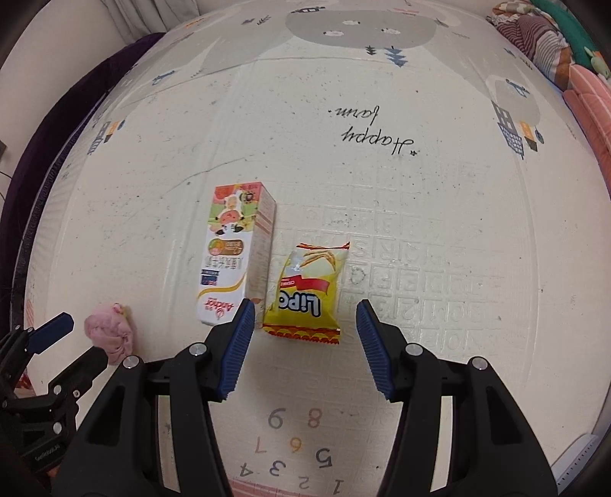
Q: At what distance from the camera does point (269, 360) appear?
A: ~19.0 cm
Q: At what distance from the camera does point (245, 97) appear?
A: ~28.3 cm
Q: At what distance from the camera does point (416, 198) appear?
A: ~21.0 cm
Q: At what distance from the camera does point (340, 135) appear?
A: ~24.3 cm
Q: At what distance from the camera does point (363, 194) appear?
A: ~22.0 cm
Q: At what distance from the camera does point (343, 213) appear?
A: ~21.8 cm
